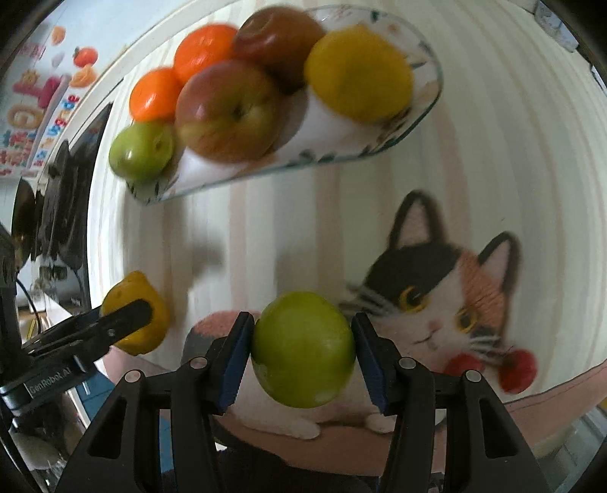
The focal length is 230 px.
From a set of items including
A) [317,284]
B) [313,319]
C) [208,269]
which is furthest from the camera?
[208,269]

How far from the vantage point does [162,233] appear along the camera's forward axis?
0.609 ft

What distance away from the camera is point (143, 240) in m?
0.196

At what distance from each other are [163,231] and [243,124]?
133 mm

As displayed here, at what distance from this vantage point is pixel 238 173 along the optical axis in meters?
0.129

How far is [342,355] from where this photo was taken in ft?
0.306

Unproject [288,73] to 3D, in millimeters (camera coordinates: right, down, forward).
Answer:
(-8, -109, 108)

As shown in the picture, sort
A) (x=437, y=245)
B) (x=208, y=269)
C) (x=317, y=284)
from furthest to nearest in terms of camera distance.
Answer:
1. (x=208, y=269)
2. (x=317, y=284)
3. (x=437, y=245)

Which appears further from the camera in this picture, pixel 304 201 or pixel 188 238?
pixel 188 238

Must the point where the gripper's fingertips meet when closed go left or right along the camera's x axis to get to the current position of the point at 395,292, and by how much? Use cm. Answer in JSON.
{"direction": "right", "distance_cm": 5.4}

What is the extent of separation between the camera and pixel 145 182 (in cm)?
15.9

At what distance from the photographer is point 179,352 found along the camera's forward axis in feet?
0.605

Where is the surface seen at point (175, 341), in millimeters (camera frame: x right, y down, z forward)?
(-118, 78, 185)

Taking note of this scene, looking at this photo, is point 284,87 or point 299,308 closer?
point 299,308

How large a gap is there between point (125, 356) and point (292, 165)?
1.012 feet

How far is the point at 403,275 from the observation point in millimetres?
128

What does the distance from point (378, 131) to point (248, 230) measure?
105 mm

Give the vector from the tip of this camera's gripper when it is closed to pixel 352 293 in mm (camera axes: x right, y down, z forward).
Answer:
(29, -15, 8)

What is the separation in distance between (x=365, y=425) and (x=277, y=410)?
0.223ft

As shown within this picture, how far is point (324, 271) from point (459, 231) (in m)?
0.087

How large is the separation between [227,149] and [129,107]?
0.146 m

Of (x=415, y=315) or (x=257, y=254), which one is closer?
(x=415, y=315)

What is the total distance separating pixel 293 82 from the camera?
0.119 meters

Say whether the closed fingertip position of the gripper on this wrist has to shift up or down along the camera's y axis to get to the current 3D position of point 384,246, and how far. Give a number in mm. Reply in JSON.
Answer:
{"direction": "up", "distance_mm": 43}

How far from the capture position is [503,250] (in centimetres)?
10.6

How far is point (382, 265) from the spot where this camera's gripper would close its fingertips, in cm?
5.6

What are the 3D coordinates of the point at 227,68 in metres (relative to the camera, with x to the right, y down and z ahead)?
(-0.038, -0.096, 0.086)
